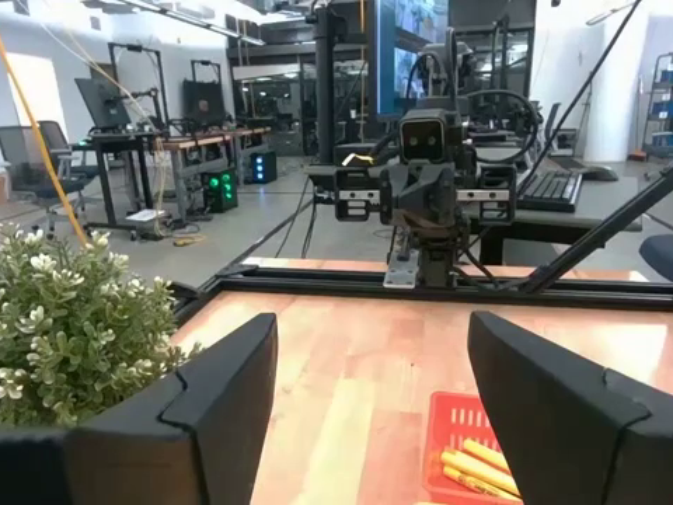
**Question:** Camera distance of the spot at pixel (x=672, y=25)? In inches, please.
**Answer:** I'd say 180.8 inches.

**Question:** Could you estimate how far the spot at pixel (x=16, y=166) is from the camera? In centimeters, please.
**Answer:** Depth: 409.3 centimeters.

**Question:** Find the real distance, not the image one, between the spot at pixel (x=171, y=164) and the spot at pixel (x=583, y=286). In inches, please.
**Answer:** Estimated: 182.7 inches.

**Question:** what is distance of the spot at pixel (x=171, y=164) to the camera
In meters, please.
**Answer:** Maybe 4.732 meters.

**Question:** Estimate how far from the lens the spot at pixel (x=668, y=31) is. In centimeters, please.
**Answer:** Approximately 461.0 centimeters.

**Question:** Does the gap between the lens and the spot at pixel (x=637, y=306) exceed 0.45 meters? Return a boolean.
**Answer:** True

